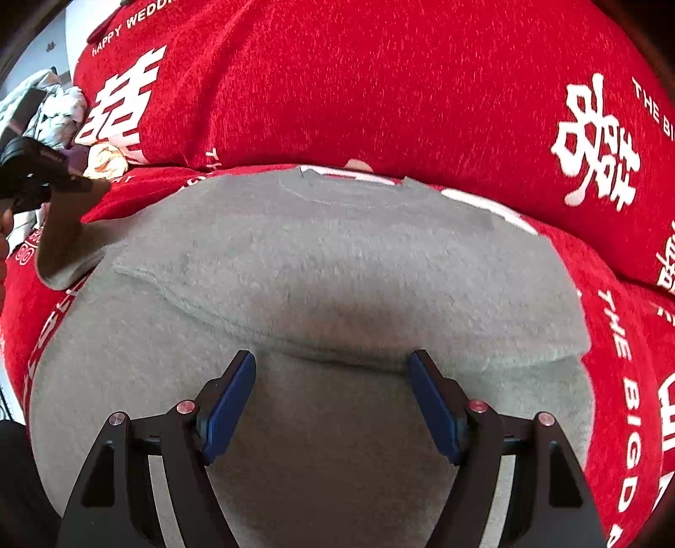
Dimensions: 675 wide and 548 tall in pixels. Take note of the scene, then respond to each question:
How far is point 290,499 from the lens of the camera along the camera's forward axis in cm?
8.0

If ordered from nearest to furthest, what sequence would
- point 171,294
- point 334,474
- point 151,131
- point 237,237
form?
point 334,474
point 171,294
point 237,237
point 151,131

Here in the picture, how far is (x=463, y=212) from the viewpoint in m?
0.24

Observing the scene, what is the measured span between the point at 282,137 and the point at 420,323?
0.31 meters

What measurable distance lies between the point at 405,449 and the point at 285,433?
0.05 metres

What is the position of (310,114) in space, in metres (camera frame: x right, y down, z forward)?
(-0.025, -0.217, 0.274)

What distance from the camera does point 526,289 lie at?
0.506 feet

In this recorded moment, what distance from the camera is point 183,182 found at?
1.228 feet

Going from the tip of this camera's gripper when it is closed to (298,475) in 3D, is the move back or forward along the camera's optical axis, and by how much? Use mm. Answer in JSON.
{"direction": "back", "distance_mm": 42}

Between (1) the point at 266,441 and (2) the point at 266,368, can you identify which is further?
(2) the point at 266,368

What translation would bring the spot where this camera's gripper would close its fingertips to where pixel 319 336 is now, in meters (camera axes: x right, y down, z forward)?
(-0.007, -0.011, 0.005)

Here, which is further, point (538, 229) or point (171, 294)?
point (538, 229)

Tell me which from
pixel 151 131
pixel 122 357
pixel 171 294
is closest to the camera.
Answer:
pixel 122 357

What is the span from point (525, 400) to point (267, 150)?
15.88 inches

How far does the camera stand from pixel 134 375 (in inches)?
4.42

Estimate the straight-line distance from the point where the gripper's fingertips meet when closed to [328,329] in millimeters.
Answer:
17

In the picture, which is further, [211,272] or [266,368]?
[211,272]

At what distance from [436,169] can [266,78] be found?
25.3 centimetres

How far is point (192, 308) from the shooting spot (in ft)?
0.47

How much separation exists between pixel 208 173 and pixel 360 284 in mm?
388

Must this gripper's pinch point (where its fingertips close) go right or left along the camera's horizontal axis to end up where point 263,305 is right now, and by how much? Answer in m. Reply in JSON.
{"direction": "left", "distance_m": 0.040}

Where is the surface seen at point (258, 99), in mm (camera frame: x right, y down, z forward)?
(-97, -254, 275)

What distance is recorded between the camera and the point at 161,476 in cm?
8.1

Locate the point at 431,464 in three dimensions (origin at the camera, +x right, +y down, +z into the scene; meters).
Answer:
(0.043, 0.076, 0.087)

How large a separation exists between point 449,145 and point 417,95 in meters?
0.07

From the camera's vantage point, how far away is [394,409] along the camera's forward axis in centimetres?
10.6

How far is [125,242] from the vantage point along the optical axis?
0.20 meters
